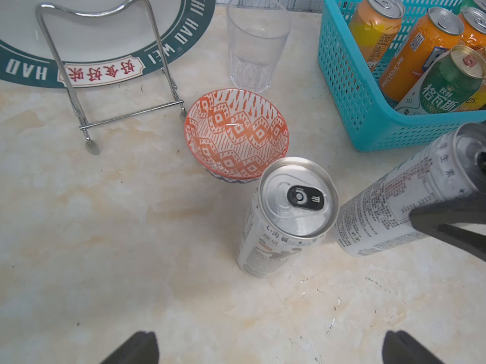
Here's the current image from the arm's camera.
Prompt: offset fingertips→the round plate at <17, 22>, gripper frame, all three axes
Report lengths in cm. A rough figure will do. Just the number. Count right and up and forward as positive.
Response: [-18, 11, 16]

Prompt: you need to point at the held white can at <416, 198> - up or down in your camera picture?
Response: up

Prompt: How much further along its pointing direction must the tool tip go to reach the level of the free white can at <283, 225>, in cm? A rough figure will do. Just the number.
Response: 6

